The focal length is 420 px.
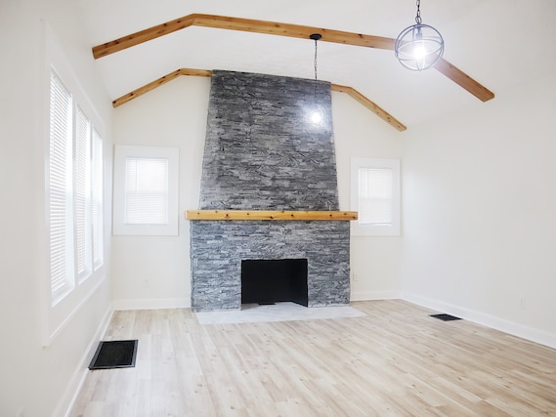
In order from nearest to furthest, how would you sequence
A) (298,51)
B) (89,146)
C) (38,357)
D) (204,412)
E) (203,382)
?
(38,357) → (204,412) → (203,382) → (89,146) → (298,51)

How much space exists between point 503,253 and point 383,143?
2.66 meters

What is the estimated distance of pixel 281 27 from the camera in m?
4.44

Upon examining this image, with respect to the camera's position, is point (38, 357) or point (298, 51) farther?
point (298, 51)

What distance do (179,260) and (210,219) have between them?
854 mm

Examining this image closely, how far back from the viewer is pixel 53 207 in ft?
8.39

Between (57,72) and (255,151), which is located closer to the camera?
(57,72)

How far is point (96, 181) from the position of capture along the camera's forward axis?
450cm

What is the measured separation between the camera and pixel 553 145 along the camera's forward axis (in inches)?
171

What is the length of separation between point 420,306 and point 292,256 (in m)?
2.05

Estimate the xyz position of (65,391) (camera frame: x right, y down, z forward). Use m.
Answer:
(-1.37, 1.18, 2.73)

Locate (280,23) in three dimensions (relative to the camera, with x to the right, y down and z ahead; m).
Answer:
(0.03, -1.92, 4.41)

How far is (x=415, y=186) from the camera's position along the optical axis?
21.5 ft

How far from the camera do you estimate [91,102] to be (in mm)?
3791

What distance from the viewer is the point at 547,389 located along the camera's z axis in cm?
322

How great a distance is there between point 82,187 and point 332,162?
3.76 m

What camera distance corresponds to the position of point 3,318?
1682 millimetres

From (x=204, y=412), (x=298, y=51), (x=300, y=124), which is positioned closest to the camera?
(x=204, y=412)

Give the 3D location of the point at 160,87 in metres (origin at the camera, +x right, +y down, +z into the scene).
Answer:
(-1.64, -1.69, 5.91)

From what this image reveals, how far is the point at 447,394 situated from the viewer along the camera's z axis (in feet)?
10.1

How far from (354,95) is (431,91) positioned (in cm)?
137

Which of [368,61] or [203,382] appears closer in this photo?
[203,382]

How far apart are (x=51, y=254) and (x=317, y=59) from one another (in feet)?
13.8
